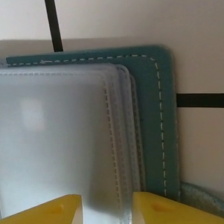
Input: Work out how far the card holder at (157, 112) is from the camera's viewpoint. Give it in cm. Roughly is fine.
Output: Roughly 8 cm.
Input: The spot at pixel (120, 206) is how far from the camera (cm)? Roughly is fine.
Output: Roughly 9 cm.
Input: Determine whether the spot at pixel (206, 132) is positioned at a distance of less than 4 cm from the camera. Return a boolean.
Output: False
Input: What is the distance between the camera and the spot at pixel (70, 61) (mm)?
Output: Roughly 93 mm.
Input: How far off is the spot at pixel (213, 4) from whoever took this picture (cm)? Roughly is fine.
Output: Roughly 7 cm.
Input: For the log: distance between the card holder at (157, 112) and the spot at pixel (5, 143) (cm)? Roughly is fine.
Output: Roughly 6 cm.
